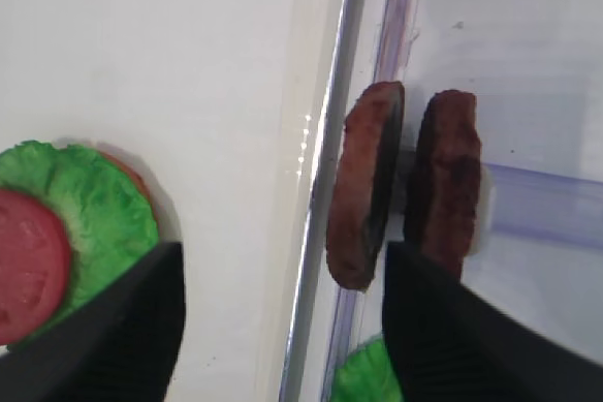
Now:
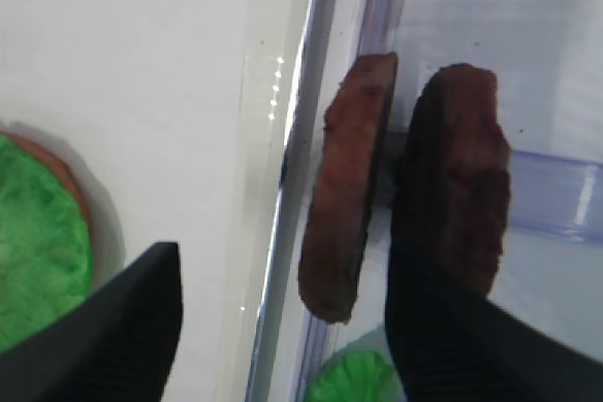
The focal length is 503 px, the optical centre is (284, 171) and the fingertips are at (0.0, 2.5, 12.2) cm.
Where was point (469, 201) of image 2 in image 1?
[450, 179]
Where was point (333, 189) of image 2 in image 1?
[350, 171]
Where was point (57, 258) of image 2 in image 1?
[131, 251]
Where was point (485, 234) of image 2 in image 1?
[463, 202]
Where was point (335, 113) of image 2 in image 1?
[351, 118]
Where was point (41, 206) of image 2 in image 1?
[122, 207]
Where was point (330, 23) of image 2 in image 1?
[352, 64]
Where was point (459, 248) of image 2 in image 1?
[444, 214]
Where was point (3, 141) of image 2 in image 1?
[94, 154]
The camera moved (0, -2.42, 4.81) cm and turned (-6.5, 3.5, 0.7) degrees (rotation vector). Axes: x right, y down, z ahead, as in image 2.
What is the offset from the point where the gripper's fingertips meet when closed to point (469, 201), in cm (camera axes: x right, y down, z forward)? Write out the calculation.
Match in image 1: (450, 179)
Lens distortion: small
Without the rotation = (450, 179) rotated by (6.5, -3.5, -0.7) degrees = (417, 120)
Shift in y = 120 - 201 = -81 px
Pixels from centre = 120 - 171 = -51 px
Depth = (focal length * move down - pixels from centre * move ahead) / shift = (503 * (-2.42) - (-51) * 4.81) / (-81) = (-1217.26 - (-245.31)) / (-81) = -971.95 / (-81) = 12.0 cm
Right of the camera = (x - centre x) * depth / focal length = (469 - 284) * 12.0 / 503 = 4.4 cm
Down from the camera = (y - centre y) * depth / focal length = (201 - 171) * 12.0 / 503 = 0.7 cm
From the fingertips = (right, down, depth) - fingertips = (4.4, 0.7, 12.0) - (0.0, 2.5, 12.2) = (4.4, -1.8, -0.2) cm
Between the fingers? no
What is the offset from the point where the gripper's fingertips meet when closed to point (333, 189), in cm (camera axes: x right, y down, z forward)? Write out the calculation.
Match in image 1: (350, 171)
Lens distortion: small
Without the rotation = (350, 171) rotated by (6.5, -3.5, -0.7) degrees = (319, 113)
Shift in y = 113 - 189 = -76 px
Pixels from centre = 113 - 171 = -58 px
Depth = (focal length * move down - pixels from centre * move ahead) / shift = (503 * (-2.42) - (-58) * 4.81) / (-76) = (-1217.26 - (-278.98)) / (-76) = -938.28 / (-76) = 12.3 cm
Right of the camera = (x - centre x) * depth / focal length = (333 - 284) * 12.3 / 503 = 1.2 cm
Down from the camera = (y - centre y) * depth / focal length = (189 - 171) * 12.3 / 503 = 0.4 cm
From the fingertips = (right, down, depth) - fingertips = (1.2, 0.4, 12.3) - (0.0, 2.5, 12.2) = (1.2, -2.1, 0.1) cm
Between the fingers? no
